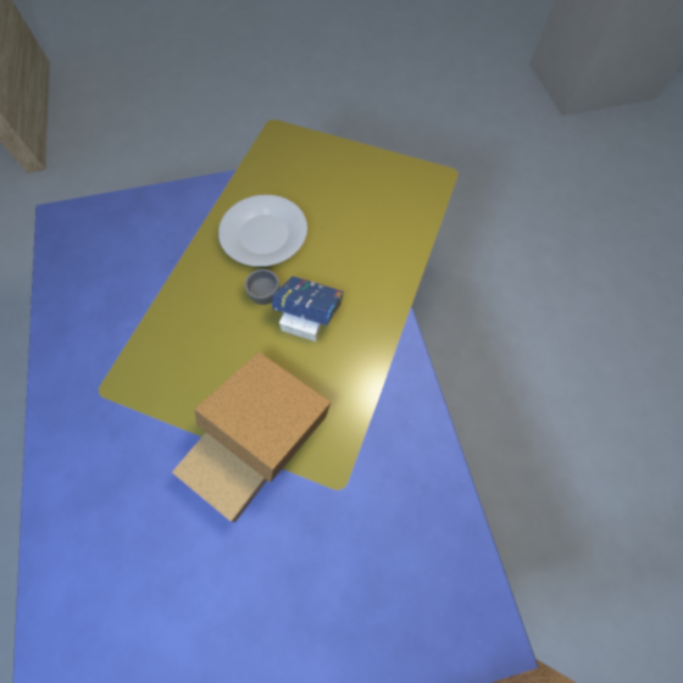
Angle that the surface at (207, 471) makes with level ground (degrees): 0
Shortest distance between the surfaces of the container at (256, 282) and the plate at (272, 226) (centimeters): 1.3
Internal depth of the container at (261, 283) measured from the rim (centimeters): 2.0
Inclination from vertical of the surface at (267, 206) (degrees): 67
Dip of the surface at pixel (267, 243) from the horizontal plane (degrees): 0
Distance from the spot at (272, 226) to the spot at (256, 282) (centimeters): 12.0
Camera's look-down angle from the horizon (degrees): 66
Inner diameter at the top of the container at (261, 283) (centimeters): 4.8
